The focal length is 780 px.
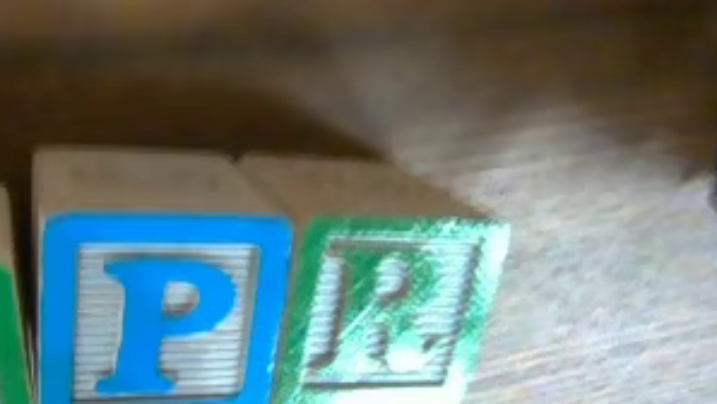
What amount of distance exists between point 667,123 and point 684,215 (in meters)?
0.019

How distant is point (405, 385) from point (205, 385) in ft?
0.090

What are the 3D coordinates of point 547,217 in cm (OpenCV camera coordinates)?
(3.2, 0.3, 14.4)

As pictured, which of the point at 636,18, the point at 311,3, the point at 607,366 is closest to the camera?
the point at 311,3

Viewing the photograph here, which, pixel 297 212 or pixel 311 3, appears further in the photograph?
pixel 311 3

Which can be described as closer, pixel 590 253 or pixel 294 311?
pixel 294 311

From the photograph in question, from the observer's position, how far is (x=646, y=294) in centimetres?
15.8

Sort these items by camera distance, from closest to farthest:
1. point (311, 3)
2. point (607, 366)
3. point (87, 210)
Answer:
point (87, 210)
point (311, 3)
point (607, 366)

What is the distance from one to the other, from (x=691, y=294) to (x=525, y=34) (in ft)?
0.221

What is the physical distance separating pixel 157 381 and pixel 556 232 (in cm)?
8.2

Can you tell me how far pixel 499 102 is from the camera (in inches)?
5.22

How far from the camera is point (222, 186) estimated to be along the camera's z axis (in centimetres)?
9.6

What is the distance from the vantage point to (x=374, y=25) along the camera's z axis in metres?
0.120

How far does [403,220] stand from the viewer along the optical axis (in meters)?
0.097

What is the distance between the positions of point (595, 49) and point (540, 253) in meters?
0.035

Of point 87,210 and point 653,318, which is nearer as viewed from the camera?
point 87,210

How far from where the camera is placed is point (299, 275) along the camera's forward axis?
3.66 inches

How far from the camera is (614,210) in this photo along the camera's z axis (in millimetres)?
149

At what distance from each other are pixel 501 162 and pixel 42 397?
0.084 metres

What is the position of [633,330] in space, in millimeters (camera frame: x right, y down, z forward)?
(53, 26, 160)

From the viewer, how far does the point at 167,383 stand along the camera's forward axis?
0.091 meters

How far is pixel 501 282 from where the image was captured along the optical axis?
14.4 cm

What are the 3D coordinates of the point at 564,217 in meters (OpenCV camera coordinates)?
(0.035, 0.003, 0.145)
